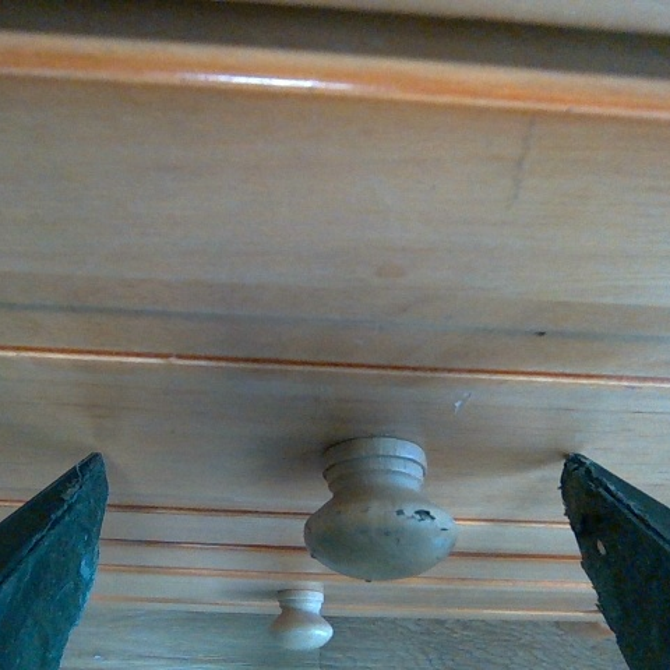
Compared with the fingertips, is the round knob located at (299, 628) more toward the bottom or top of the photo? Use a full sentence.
The round knob located at (299, 628) is nearer the bottom of the photo than the fingertips.
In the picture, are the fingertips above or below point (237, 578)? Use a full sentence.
The fingertips appear above point (237, 578) in the picture.
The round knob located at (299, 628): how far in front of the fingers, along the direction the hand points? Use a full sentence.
The gripper's remaining advance to be level with the round knob located at (299, 628) is 55 millimeters.
